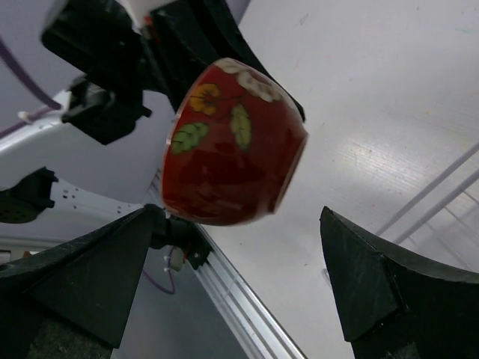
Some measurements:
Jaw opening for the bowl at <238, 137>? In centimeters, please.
Roughly 7.4 cm.
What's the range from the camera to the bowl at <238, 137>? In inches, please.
Roughly 6.0 in.
